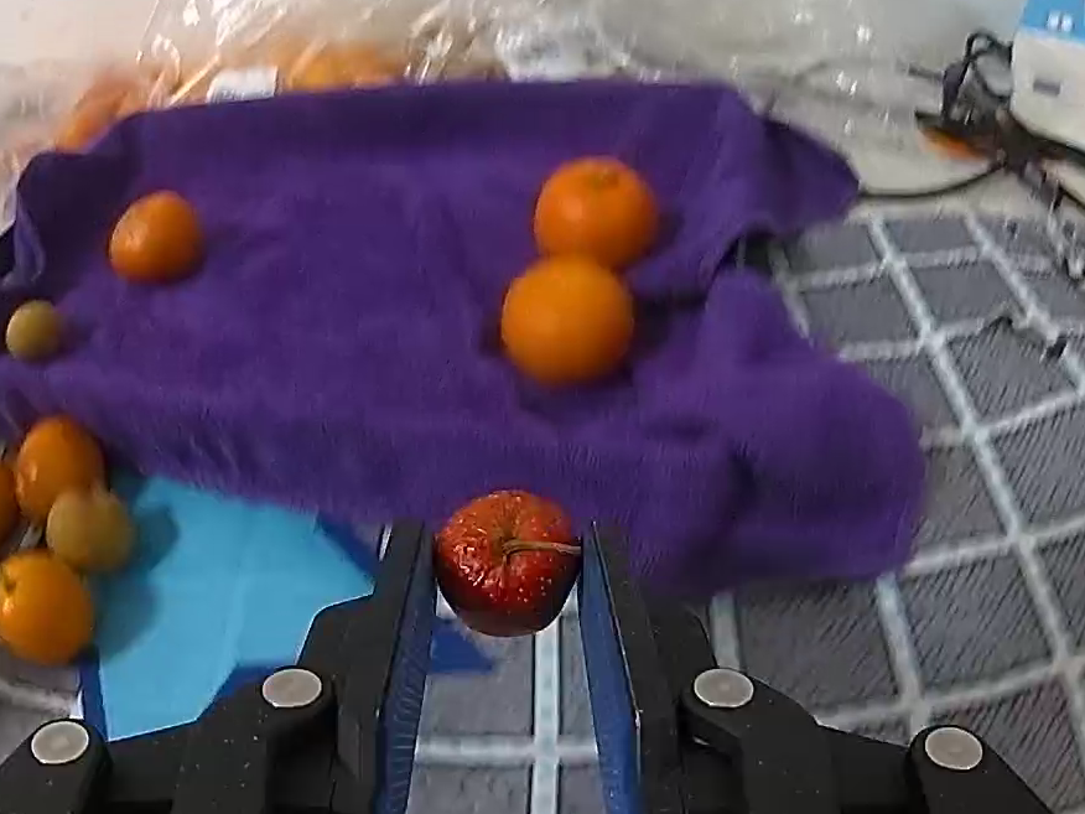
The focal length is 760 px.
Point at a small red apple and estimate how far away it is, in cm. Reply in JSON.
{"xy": [508, 563], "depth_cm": 10.8}
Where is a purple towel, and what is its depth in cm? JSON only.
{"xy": [394, 300], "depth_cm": 27.3}
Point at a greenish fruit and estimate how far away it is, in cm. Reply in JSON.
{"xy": [35, 327], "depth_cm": 26.8}
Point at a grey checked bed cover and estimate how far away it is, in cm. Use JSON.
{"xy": [1050, 498], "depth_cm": 16.9}
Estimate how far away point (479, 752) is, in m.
0.155
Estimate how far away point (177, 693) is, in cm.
17.3
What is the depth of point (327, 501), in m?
0.205
